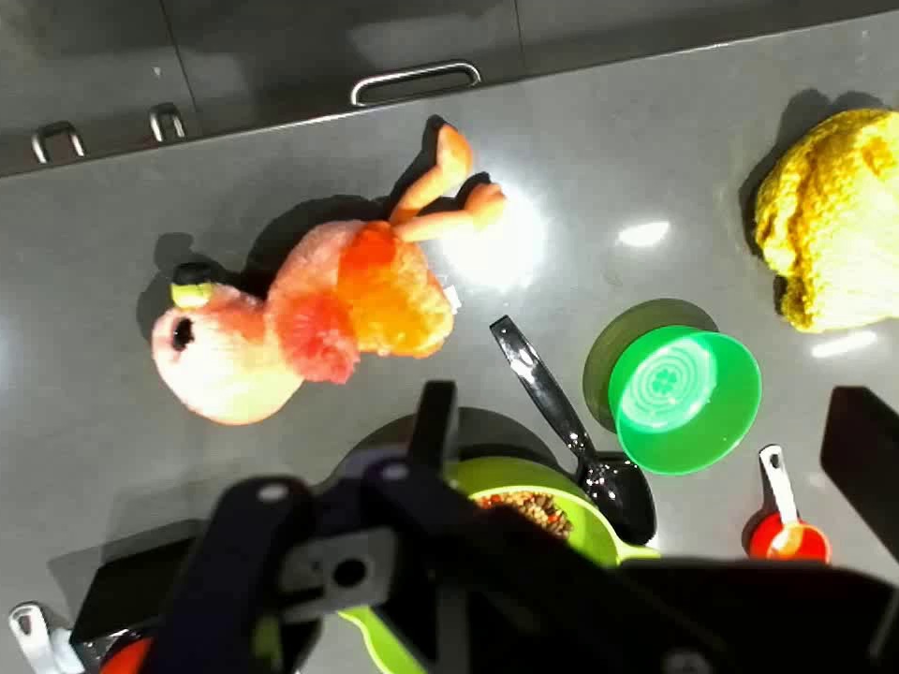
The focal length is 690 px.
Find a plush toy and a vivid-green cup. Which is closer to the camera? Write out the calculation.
Plush toy: pixel (241, 344), depth ≈ 38.7 cm
Vivid-green cup: pixel (686, 387), depth ≈ 56.4 cm
Depths: 38.7 < 56.4
Answer: plush toy
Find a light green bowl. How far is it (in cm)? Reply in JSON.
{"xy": [486, 476], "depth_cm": 47.4}
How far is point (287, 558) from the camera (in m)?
0.097
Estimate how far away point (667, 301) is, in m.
0.529
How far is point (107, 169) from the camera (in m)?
0.393
